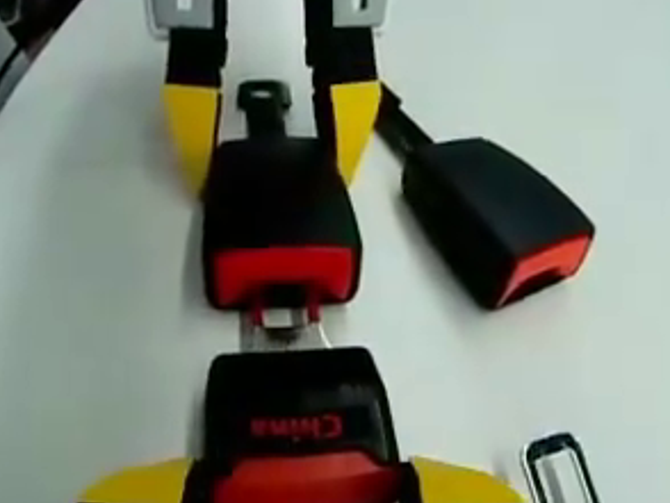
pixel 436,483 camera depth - 9.3 cm
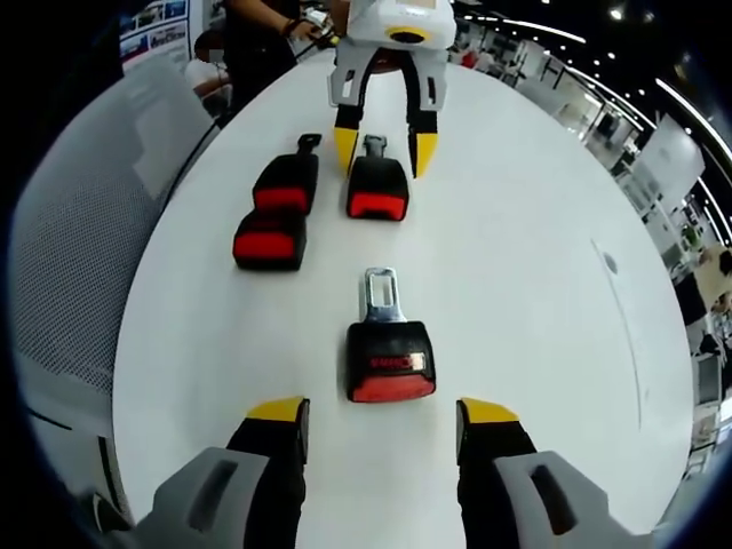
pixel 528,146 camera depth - 39.0 cm
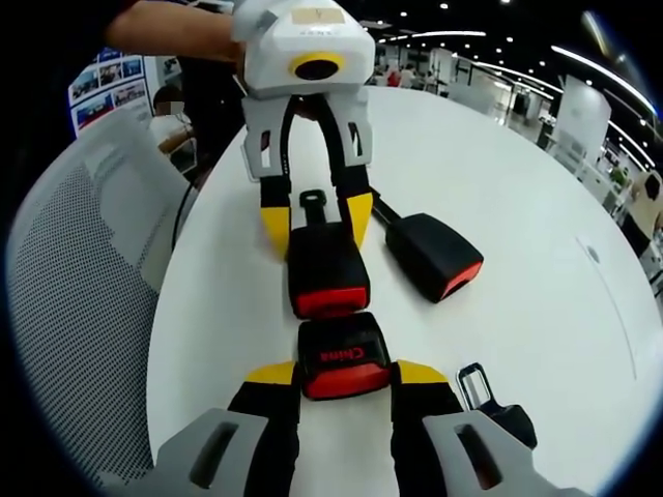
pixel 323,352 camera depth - 10.7 cm
